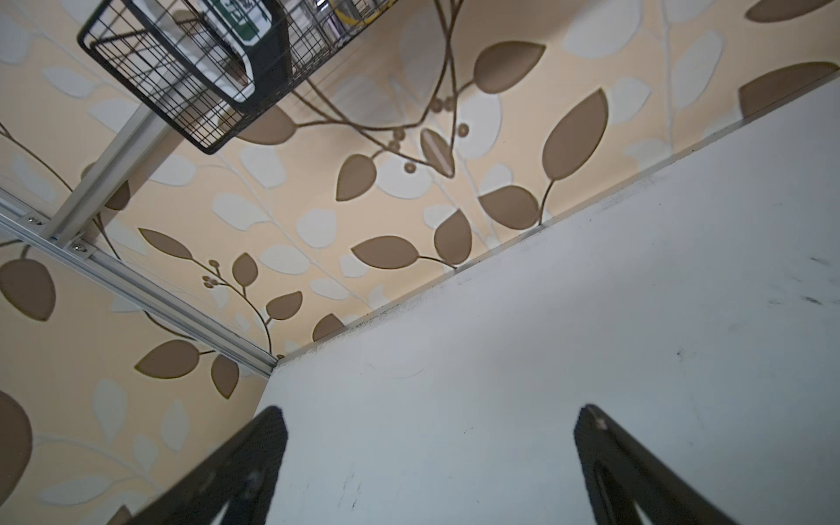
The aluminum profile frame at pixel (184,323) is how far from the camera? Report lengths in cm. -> 57.8 cm
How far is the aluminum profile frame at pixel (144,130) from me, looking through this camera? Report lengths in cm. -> 37.8 cm
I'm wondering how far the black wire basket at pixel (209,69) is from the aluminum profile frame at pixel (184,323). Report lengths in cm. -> 53.5 cm
